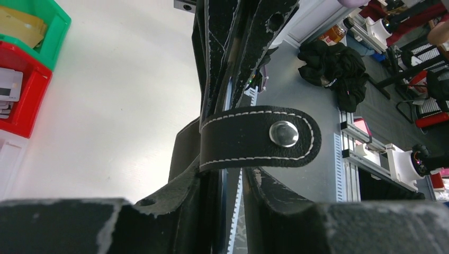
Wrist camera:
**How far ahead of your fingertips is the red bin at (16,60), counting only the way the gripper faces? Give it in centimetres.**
21.7 cm

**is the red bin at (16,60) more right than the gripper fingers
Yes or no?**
No

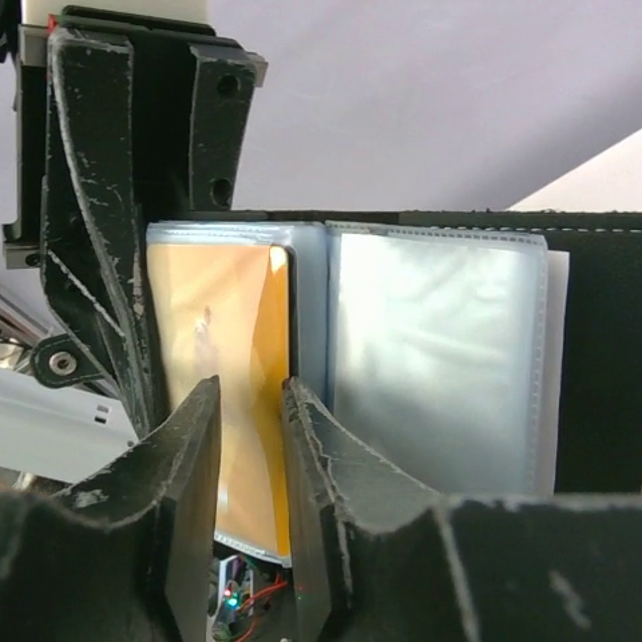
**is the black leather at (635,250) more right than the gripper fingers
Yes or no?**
Yes

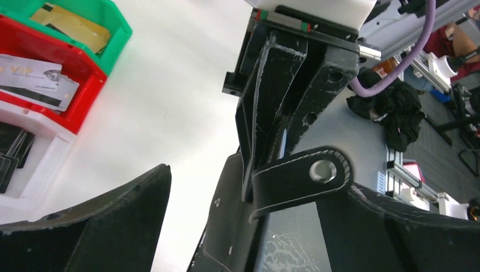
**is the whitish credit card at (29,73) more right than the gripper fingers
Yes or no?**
No

